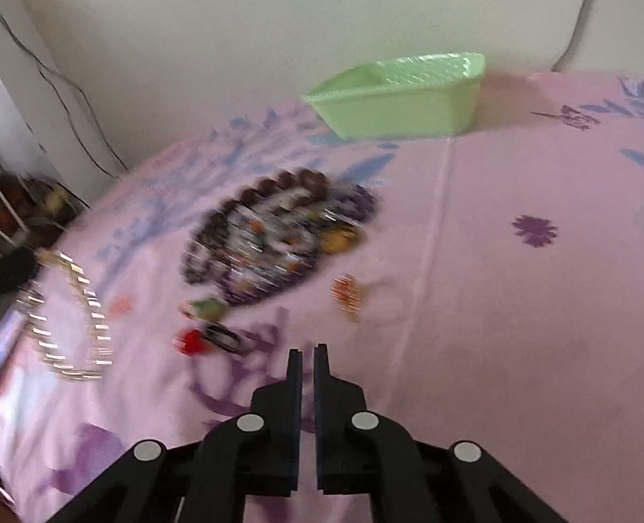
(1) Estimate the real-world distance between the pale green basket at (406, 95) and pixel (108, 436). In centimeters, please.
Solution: 32.0 cm
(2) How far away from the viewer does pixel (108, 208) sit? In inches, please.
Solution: 18.3 in
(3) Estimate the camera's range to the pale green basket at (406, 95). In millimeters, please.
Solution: 235 mm
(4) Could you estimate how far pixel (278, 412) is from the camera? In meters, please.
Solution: 0.081 m
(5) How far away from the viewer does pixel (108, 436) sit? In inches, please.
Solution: 5.7 in
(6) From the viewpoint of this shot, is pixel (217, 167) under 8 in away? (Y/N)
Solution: N
